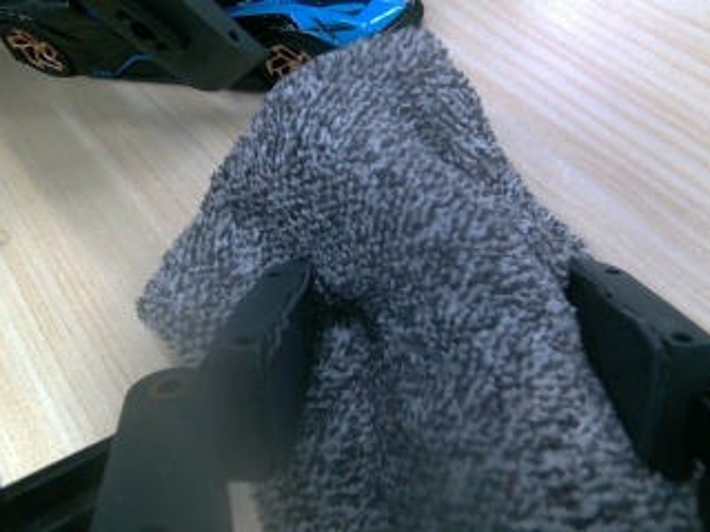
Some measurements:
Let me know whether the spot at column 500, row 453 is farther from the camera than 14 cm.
No
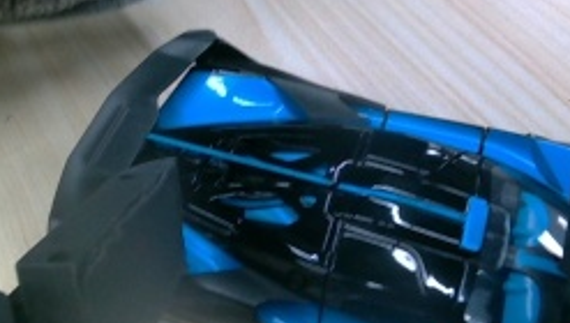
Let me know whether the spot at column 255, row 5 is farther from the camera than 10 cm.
Yes
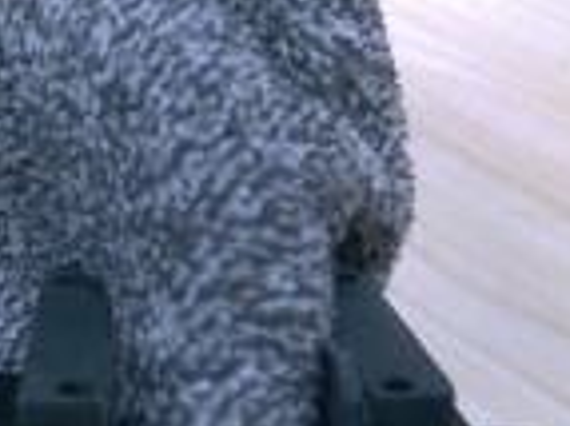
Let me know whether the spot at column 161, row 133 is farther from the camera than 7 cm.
Yes
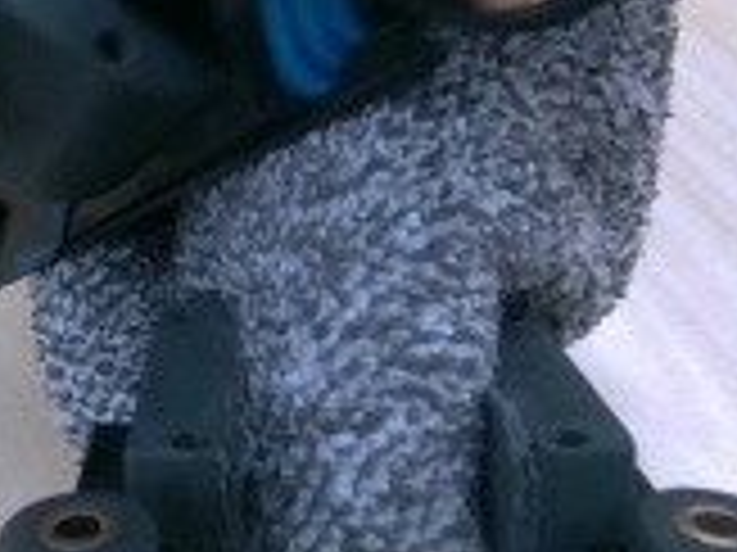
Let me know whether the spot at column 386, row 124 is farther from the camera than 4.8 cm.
Yes
